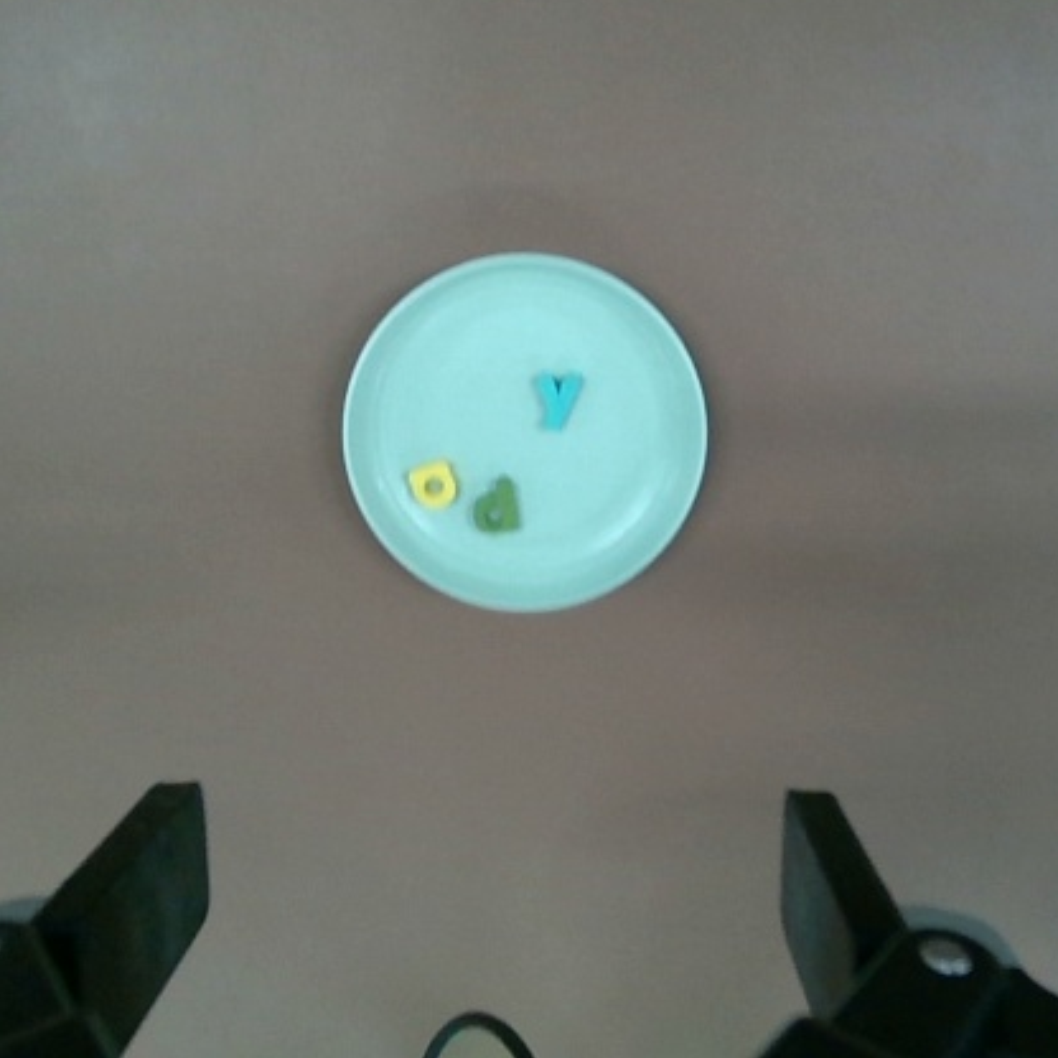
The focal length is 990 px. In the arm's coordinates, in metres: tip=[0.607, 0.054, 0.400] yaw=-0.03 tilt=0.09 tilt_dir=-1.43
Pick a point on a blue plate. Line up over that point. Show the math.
Blue plate: at (525, 425)
Spot straight below the gripper: (530, 415)
Error right in the picture ≈ -0.004 m
Error up in the picture ≈ -0.006 m
Picture right, in the arm's axes = (cos(yaw), sin(yaw)) = (cos(-0.03), sin(-0.03)) = (1.000, -0.030)
Picture up, in the arm's axes = (-sin(yaw), cos(yaw)) = (0.030, 1.000)
Move = error right × picture right + error up × picture up = -0.004 × (1.000, -0.030) + (-0.006) × (0.030, 1.000) = (-0.004, -0.006) m
New position = tip + move = (0.607, 0.054) + (-0.004, -0.006) = (0.603, 0.048) m
Length of the move = √((-0.004)² + (-0.006)²) = 0.007 m
Lined up to begin with (within 0.02 m)? 0.007 < 0.02, so yes
